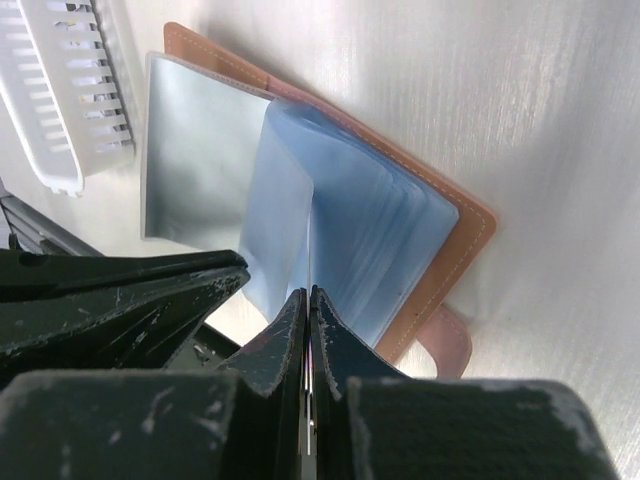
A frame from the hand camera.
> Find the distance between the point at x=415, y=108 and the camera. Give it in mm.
approximately 124mm
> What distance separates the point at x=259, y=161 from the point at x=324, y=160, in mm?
approximately 33mm
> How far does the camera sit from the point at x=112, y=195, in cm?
approximately 31.8cm
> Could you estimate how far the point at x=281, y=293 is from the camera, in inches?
approximately 7.0in
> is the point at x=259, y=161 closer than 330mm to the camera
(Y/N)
Y
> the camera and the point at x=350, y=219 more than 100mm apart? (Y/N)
Y
